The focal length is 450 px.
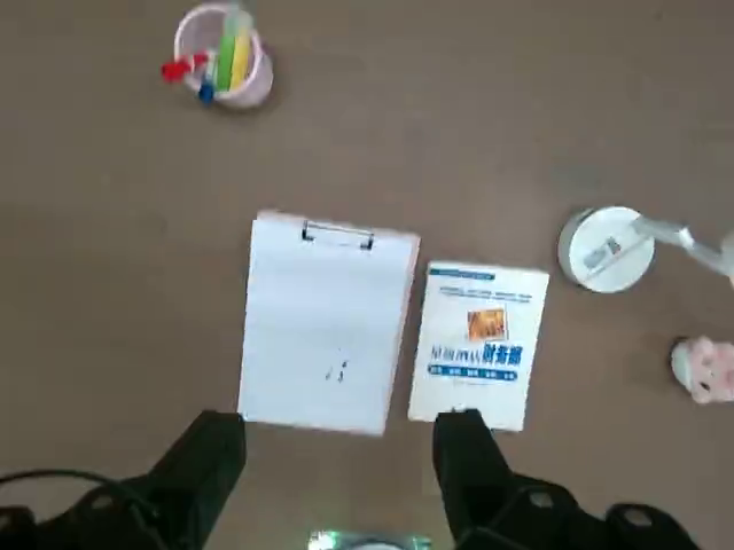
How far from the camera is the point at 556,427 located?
2.253 feet

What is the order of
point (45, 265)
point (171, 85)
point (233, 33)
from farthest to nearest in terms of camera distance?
point (45, 265)
point (171, 85)
point (233, 33)

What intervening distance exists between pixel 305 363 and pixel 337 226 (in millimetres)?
205

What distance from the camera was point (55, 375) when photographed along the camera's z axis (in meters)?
0.64

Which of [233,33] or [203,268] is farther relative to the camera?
[203,268]

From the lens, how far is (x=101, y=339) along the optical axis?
2.060 ft

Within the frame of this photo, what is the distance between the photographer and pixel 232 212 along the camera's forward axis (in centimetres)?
59.6

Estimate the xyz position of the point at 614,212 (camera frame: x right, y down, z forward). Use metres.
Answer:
(0.320, -0.088, 0.579)

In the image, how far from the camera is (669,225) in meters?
0.51

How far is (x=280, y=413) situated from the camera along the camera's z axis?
661 millimetres

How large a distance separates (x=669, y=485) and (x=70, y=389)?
37.26 inches

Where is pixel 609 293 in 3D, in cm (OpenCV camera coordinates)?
(34.8, 2.1, 64.2)

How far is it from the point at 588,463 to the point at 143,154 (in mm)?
802

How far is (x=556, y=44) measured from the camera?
22.20 inches

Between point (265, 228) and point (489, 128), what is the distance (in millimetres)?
325

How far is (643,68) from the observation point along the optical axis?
57.4cm

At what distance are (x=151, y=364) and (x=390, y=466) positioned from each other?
390mm

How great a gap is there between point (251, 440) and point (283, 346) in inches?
6.42

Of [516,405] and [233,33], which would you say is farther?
[516,405]

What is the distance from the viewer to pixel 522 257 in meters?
0.62

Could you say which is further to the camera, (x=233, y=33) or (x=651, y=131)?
(x=651, y=131)

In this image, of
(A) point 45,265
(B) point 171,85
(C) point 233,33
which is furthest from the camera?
(A) point 45,265

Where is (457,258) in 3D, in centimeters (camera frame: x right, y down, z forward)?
(12.1, -3.0, 62.1)
